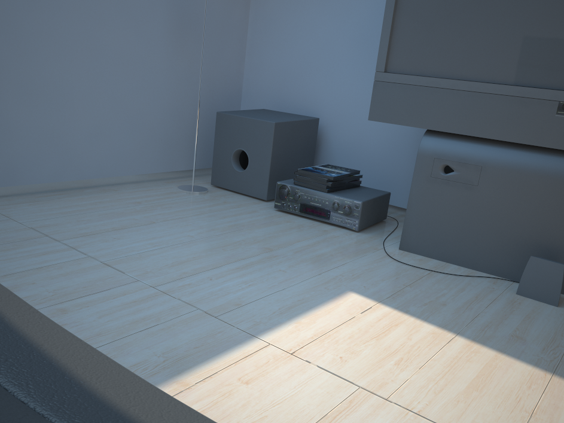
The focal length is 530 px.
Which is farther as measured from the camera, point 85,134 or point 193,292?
point 85,134

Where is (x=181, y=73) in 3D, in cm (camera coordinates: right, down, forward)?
(-55, -75, 290)

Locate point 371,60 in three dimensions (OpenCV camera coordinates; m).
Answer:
(0.46, -0.79, 2.77)

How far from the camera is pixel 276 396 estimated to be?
108cm

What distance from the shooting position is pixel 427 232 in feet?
6.90

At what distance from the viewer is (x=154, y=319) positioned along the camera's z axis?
134cm

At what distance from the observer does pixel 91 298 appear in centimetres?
142

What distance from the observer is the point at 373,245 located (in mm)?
2190

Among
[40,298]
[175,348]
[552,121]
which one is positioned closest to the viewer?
[175,348]

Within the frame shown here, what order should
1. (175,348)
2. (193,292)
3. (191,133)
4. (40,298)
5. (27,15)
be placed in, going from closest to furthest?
1. (175,348)
2. (40,298)
3. (193,292)
4. (27,15)
5. (191,133)

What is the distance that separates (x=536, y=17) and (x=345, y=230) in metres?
1.10

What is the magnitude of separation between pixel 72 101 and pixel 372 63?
58.6 inches

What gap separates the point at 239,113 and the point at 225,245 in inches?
42.5

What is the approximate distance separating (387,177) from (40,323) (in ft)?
7.84

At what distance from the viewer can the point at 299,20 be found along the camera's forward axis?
9.83 ft

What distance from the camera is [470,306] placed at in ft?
5.47

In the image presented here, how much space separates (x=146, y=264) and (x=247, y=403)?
30.6 inches

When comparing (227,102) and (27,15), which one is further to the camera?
(227,102)

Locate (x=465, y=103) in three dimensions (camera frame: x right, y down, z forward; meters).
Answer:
(0.69, -0.41, 1.99)

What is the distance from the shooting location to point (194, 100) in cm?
301

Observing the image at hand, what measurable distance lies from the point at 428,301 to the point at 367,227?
0.82 m

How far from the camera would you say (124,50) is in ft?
8.46
